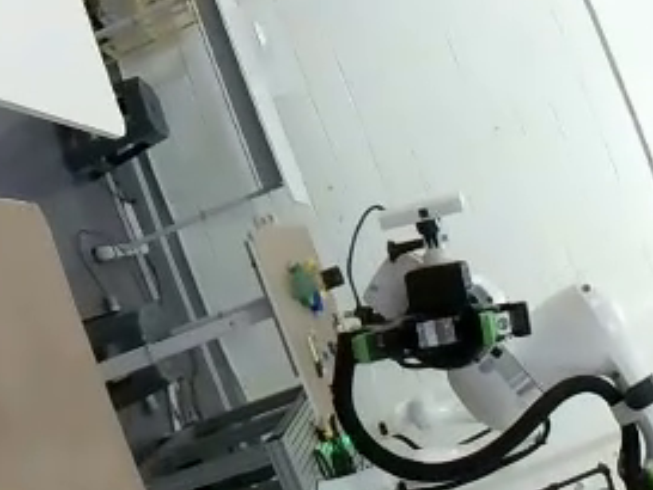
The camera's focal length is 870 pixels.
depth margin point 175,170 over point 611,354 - 3.34 m
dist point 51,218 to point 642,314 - 2.64 m
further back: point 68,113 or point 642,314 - point 642,314
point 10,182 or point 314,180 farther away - point 314,180
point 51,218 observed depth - 3.23 m
